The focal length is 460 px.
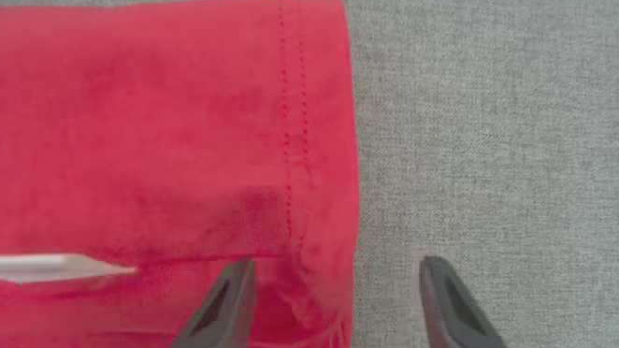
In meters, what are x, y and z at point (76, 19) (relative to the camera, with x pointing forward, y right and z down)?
(0.140, -0.064, -0.042)

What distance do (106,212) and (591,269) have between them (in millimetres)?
156

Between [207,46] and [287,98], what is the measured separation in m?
0.026

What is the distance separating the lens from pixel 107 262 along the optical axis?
0.402 feet

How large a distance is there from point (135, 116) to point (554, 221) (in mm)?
135

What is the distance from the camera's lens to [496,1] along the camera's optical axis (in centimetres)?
16.4

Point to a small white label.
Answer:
(25,266)

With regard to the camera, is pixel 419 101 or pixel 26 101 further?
pixel 419 101

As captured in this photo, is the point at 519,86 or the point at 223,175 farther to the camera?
the point at 519,86

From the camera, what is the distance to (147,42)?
134 mm

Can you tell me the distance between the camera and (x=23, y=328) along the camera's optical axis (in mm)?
124

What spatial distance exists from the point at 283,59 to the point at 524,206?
9.2cm

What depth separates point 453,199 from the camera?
0.150 m

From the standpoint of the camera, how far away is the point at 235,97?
13.1 cm

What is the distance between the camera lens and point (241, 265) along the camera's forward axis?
0.355 ft

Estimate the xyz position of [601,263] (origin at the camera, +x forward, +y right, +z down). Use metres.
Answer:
(0.151, 0.104, 0.031)

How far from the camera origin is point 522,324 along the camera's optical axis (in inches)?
5.74

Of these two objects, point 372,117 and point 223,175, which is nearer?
point 223,175
